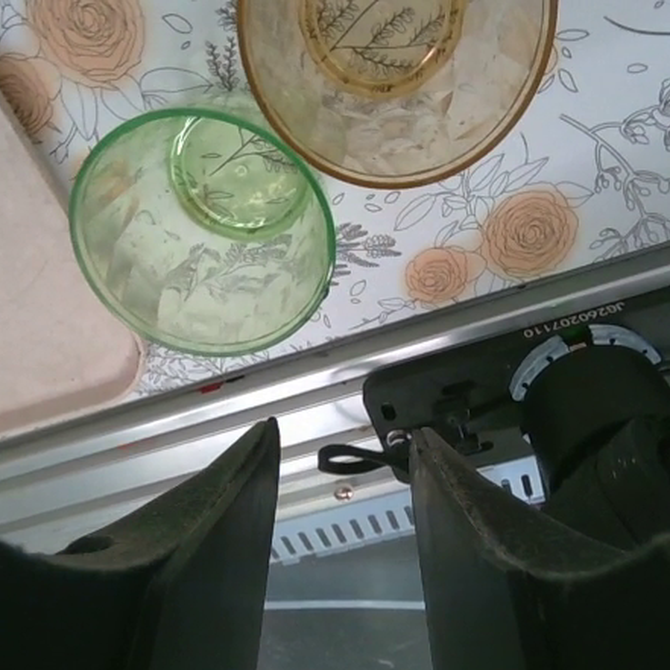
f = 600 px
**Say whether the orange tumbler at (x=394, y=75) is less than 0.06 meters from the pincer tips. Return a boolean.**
False

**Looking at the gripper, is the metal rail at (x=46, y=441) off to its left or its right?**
Left, no doubt.

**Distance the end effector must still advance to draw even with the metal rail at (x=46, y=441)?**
86 millimeters ahead.

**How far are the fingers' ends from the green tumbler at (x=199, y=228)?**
That's about 126 millimeters.

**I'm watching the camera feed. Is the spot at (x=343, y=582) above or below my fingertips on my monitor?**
In the photo, the spot at (x=343, y=582) is below the fingertips.

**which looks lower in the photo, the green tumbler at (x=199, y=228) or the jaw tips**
In the photo, the jaw tips appear lower than the green tumbler at (x=199, y=228).

